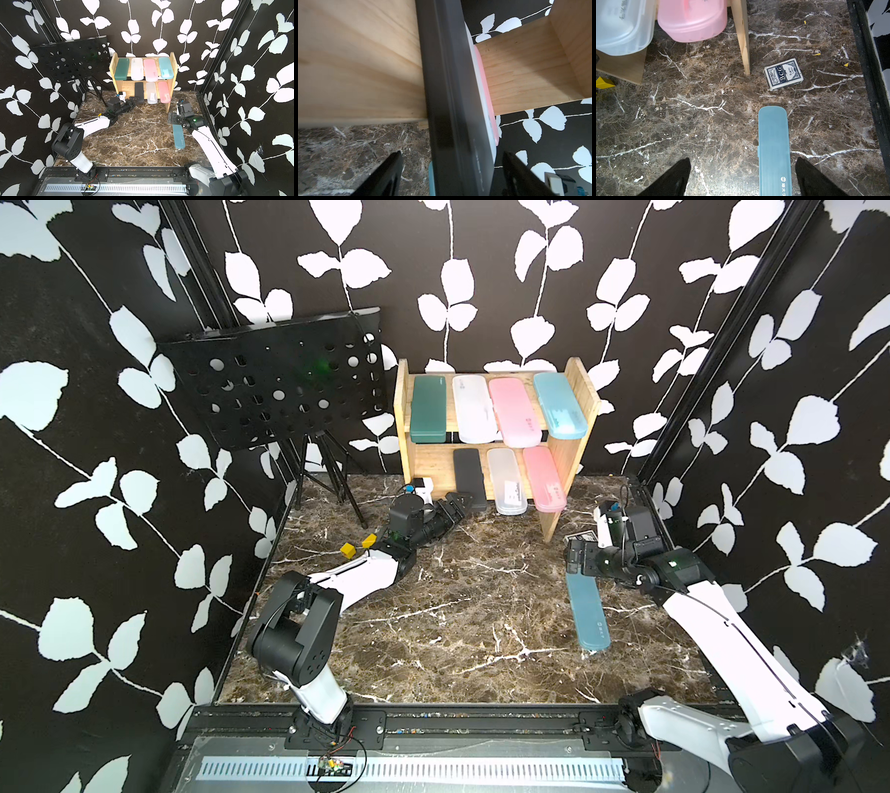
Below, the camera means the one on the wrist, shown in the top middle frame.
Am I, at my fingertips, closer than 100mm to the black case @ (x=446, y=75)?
yes

